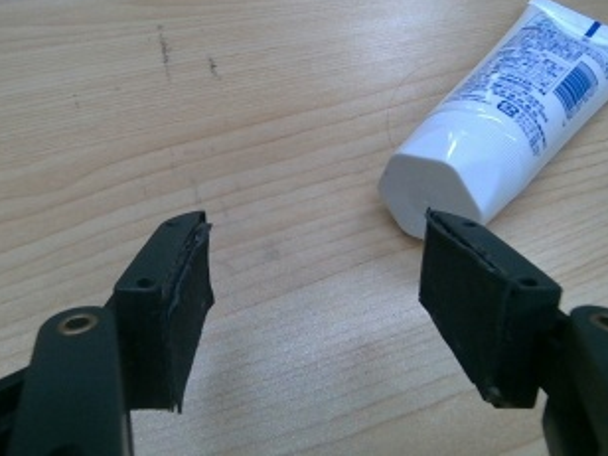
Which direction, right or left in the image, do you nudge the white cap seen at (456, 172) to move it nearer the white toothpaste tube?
Right.
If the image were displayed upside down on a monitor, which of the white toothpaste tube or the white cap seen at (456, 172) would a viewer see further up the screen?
The white cap.
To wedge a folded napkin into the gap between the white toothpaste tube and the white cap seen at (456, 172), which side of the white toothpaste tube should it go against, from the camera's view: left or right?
Left.
